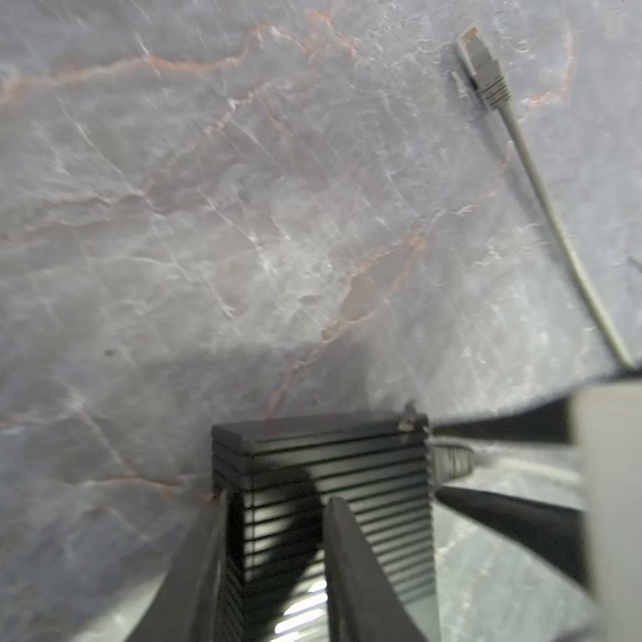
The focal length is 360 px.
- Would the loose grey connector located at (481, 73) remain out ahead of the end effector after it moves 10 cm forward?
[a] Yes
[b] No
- [a]
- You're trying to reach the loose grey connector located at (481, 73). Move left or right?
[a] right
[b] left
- [a]
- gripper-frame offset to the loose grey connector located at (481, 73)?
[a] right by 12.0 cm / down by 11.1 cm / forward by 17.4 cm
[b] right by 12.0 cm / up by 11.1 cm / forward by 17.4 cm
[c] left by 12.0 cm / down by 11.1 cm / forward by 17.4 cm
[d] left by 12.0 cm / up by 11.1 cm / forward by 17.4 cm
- [b]
